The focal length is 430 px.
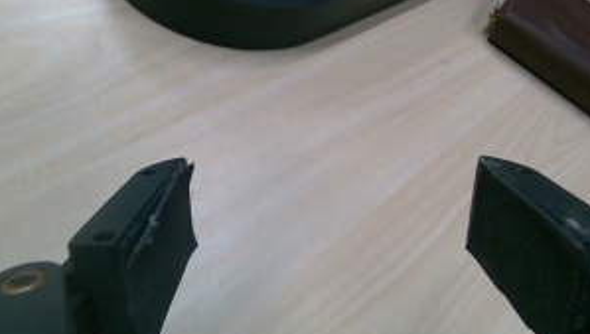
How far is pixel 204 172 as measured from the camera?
17.8cm

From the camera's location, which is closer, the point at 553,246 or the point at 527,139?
the point at 553,246

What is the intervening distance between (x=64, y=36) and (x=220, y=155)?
0.091 meters

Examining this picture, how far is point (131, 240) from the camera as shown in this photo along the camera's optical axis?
0.232ft

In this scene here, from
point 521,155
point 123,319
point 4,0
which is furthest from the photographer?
point 521,155

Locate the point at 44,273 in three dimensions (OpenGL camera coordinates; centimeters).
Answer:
(-3.9, -1.7, -6.7)

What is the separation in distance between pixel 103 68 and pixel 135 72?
1.3cm

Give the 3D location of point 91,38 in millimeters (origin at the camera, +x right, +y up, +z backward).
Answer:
(-94, 60, -196)

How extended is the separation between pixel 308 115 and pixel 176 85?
0.064m

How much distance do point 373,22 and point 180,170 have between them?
8.15 inches

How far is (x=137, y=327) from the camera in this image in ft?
0.235

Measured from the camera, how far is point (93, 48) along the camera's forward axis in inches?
7.60

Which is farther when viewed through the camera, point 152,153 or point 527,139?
point 527,139

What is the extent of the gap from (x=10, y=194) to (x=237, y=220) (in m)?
0.082

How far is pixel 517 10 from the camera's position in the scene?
0.276m

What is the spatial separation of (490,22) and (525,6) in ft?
0.088

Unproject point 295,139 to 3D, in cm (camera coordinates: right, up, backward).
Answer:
(0.0, 1.3, -20.1)

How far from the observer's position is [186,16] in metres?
0.203

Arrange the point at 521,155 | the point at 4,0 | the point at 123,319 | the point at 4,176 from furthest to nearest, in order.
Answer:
1. the point at 521,155
2. the point at 4,0
3. the point at 4,176
4. the point at 123,319

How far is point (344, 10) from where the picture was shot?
0.770ft

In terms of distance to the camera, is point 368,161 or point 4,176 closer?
point 4,176

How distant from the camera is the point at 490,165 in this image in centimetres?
9.4

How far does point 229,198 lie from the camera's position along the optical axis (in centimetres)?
17.6
